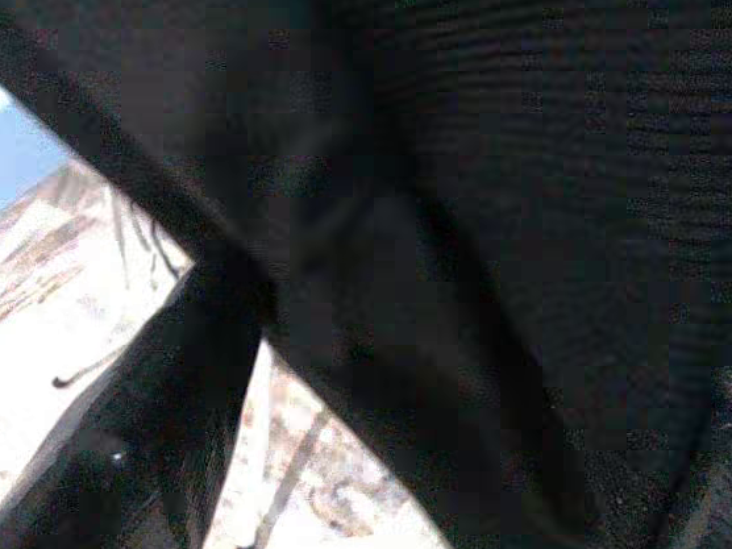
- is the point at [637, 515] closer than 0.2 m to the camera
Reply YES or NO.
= YES.
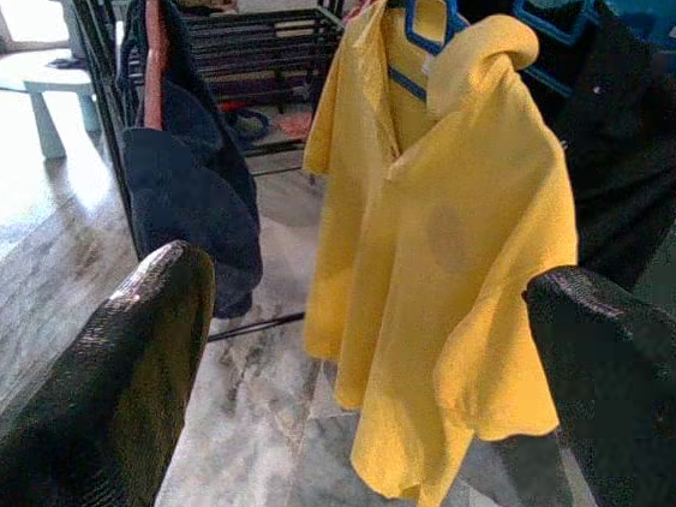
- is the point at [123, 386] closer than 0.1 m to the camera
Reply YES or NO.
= YES.
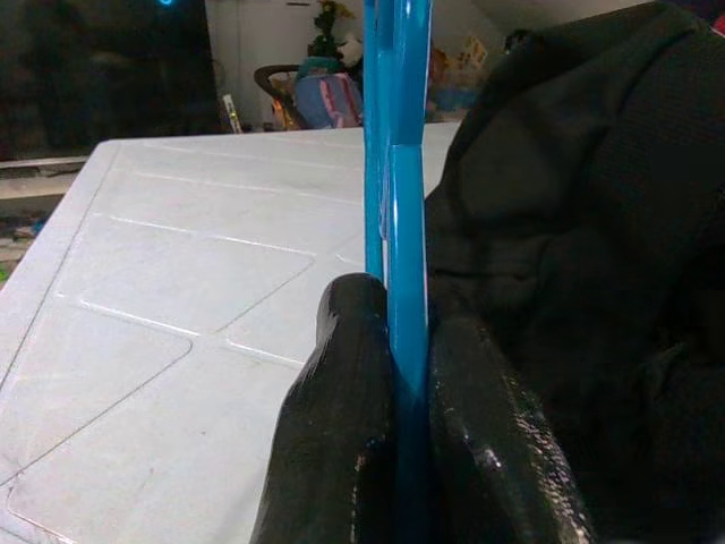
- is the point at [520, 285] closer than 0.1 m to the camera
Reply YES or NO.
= NO.
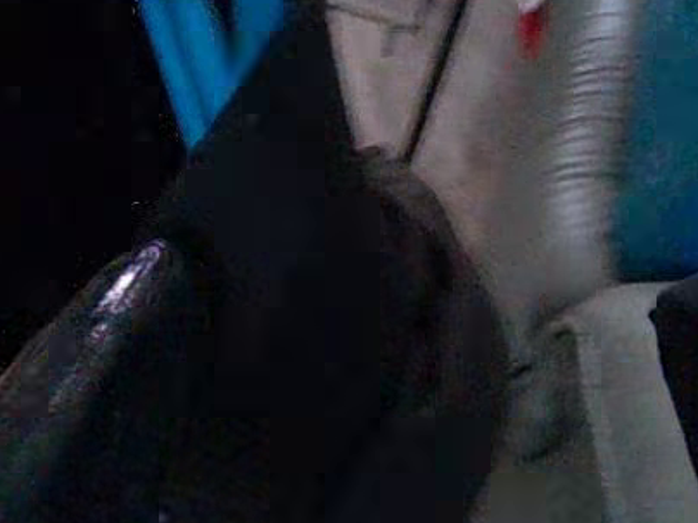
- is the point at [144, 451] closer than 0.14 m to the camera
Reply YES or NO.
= YES.
